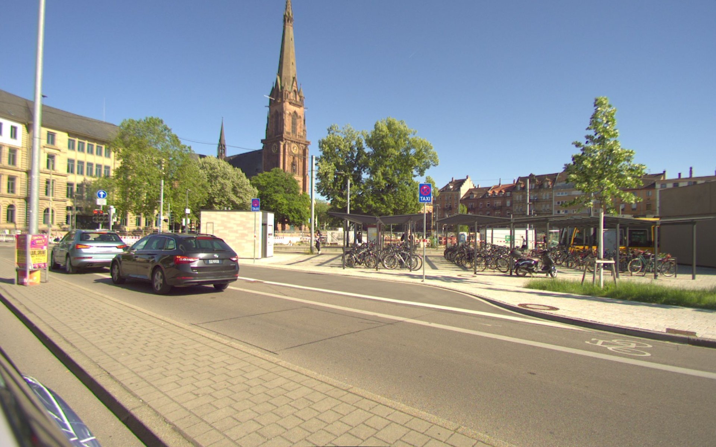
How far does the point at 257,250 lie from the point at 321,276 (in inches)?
370

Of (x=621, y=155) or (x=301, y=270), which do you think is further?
(x=301, y=270)

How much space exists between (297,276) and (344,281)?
2384 mm

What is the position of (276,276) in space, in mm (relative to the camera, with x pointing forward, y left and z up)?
(13886, 2834, -1967)

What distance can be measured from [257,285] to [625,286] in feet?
35.4

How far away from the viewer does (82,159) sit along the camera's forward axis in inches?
2799

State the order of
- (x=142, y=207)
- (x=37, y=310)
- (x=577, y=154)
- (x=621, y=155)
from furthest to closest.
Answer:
1. (x=142, y=207)
2. (x=577, y=154)
3. (x=621, y=155)
4. (x=37, y=310)

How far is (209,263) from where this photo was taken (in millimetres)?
9008

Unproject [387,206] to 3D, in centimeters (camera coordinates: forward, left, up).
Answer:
(5752, -542, 228)

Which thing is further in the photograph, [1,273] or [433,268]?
[433,268]

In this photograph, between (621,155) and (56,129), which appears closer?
(621,155)

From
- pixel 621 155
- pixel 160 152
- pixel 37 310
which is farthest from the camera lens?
pixel 160 152

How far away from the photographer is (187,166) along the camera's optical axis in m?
63.1

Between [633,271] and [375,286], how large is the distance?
1257 centimetres

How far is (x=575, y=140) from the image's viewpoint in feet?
38.4

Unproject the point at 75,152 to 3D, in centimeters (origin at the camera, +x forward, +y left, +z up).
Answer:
(6974, 5197, 1262)

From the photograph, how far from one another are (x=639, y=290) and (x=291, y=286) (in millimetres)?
9855

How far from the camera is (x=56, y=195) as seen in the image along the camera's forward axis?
217 feet

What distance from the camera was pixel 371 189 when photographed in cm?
6316

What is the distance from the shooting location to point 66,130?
2666 inches

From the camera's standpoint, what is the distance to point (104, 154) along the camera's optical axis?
2957 inches

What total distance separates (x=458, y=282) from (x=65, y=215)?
78.7 metres

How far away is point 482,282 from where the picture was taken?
13.5m
